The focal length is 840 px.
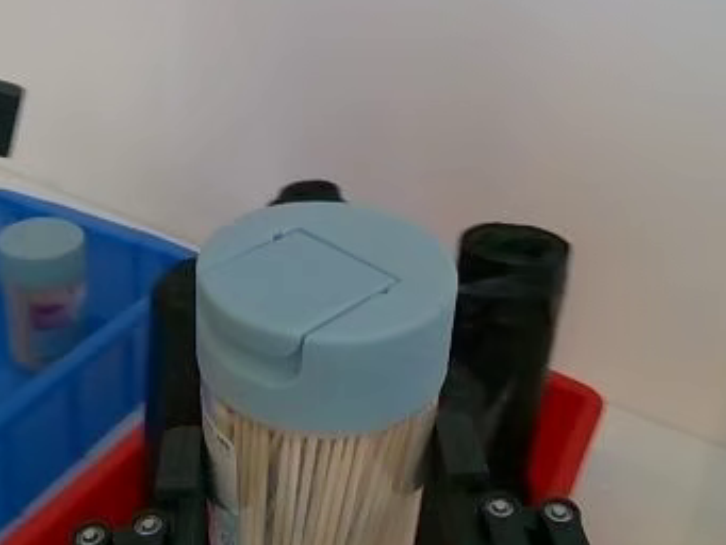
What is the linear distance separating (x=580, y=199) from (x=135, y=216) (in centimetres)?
35.9

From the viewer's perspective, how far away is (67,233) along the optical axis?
0.479 metres

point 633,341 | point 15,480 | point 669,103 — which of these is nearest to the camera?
point 15,480

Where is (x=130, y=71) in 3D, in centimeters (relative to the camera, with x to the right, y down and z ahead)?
(-17.5, -15.2, 61.1)

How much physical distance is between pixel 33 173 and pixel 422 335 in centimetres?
65.1

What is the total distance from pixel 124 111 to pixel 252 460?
53.9 cm

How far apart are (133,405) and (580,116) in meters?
0.301

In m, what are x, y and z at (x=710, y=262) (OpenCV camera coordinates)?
(0.192, -0.006, 0.481)

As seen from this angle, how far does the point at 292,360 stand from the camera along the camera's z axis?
0.133m

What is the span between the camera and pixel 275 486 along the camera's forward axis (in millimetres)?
145

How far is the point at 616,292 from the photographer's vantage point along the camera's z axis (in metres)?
0.515

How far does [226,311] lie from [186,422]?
186 mm

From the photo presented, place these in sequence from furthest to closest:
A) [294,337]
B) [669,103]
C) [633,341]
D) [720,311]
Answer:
[633,341] > [720,311] > [669,103] > [294,337]

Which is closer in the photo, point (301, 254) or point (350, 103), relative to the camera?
point (301, 254)

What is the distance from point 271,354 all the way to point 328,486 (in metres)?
0.028

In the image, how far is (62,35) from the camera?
627 mm

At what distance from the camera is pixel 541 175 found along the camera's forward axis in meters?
0.504

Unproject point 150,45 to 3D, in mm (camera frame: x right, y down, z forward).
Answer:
(-156, -166, 594)

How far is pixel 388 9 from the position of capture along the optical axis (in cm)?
50.0

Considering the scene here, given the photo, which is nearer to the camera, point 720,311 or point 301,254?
point 301,254

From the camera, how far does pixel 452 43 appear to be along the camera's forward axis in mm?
491

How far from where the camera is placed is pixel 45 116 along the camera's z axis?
26.58 inches

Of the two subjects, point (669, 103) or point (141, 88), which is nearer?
point (669, 103)
